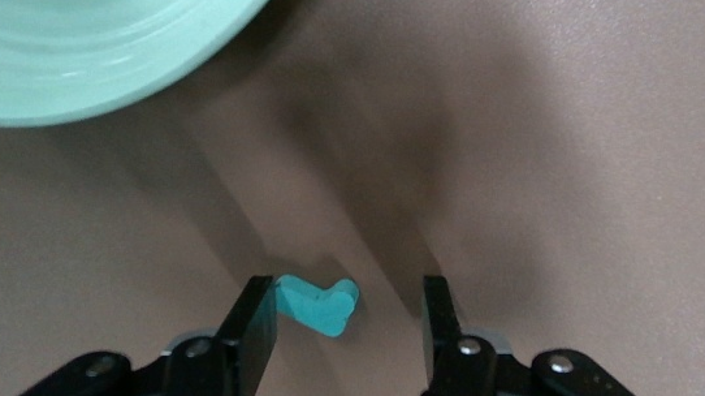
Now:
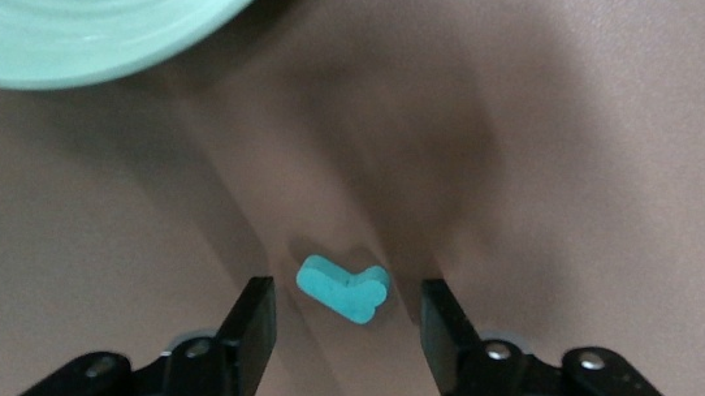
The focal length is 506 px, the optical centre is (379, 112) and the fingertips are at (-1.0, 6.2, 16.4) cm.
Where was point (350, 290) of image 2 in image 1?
[320, 304]
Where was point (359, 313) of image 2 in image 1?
[332, 325]
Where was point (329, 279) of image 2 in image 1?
[302, 294]
